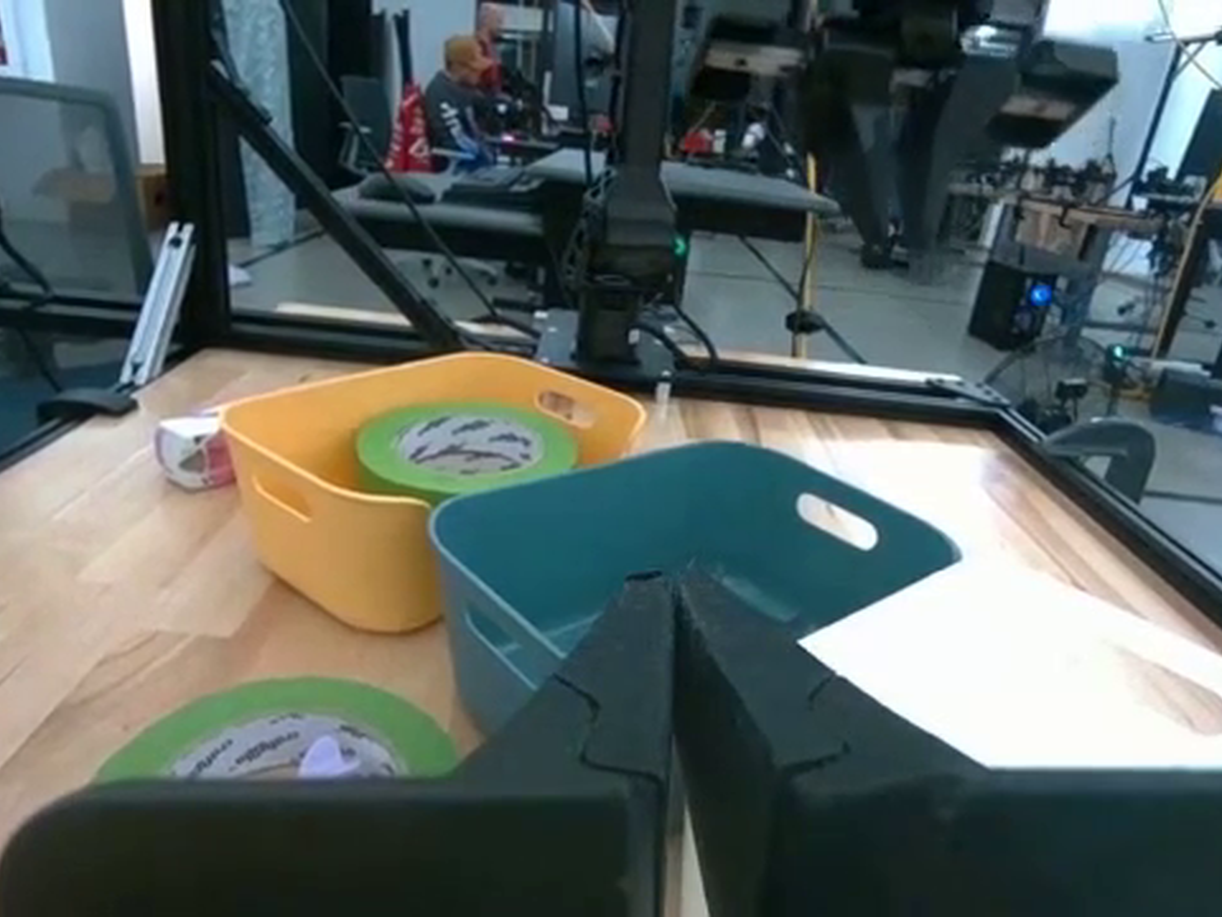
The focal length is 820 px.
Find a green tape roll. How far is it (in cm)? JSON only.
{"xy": [243, 729], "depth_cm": 29.3}
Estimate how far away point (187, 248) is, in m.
0.69
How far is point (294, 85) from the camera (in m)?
5.14
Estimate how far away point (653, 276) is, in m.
0.71
